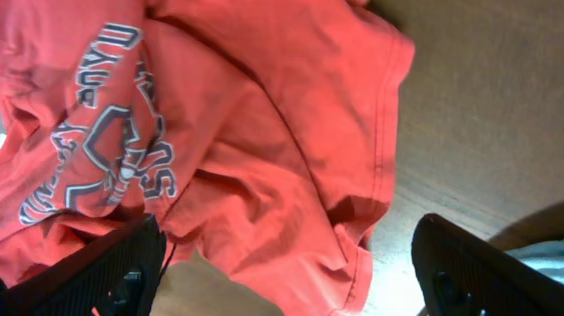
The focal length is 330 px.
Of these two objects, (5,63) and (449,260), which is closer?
(449,260)

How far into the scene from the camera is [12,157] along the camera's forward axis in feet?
1.229

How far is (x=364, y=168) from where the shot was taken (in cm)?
31.2

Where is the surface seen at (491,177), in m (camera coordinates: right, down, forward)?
(0.191, 0.018, 0.291)

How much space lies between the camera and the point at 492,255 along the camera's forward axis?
0.232 feet

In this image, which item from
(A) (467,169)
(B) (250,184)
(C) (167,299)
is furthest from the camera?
(C) (167,299)

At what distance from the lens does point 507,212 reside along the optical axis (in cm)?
29.5

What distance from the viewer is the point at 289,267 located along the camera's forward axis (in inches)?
13.92

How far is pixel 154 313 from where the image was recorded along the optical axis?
412 millimetres

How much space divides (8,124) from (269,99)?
1.007 feet

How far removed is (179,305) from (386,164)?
0.985 feet

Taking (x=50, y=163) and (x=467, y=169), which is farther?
(x=50, y=163)

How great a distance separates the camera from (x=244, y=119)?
0.316 m

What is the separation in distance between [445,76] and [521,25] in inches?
2.67

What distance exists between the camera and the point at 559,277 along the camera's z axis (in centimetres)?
26.6

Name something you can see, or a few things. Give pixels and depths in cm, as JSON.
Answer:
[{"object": "shirt", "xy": [251, 126], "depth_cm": 31.7}]

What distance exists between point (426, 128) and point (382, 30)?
9.6cm

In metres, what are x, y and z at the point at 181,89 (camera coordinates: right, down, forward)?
(-0.097, -0.067, 0.317)
